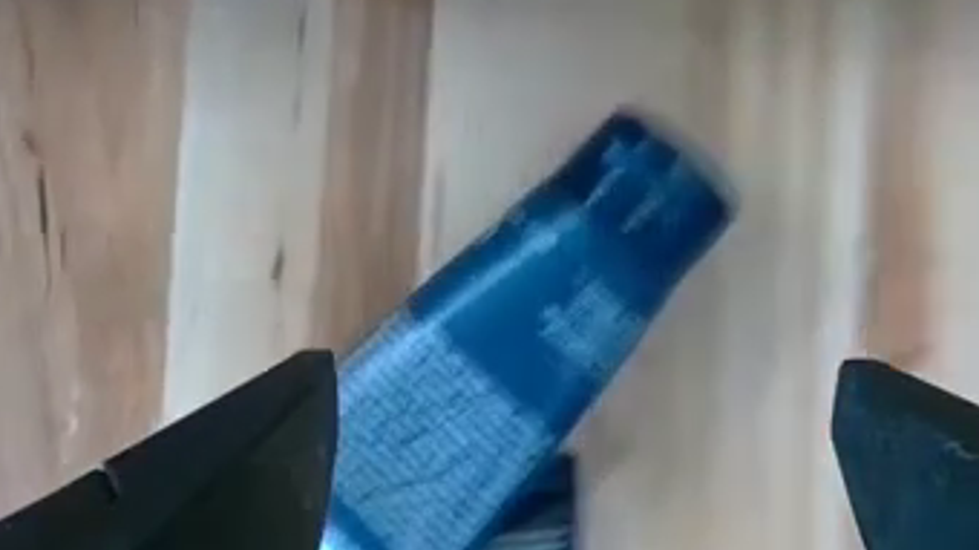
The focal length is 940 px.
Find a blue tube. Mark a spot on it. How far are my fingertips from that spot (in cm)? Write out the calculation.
Where the fingertips would meet: pixel (590, 417), depth ≈ 11.0 cm
Blue tube: pixel (482, 370), depth ≈ 15.7 cm
Ahead = object depth − fingertip depth = 15.7 − 11.0 = 4.7 cm
Right of the fingertips ≈ -1.4 cm
Down from the fingertips ≈ 0.0 cm
Straight-line distance = √(ahead² + right² + down²) = √(4.7² + (-1.4)² + 0.0²) = 4.9 cm
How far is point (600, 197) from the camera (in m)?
0.156
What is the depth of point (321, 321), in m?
0.173
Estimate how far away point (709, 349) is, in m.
0.183
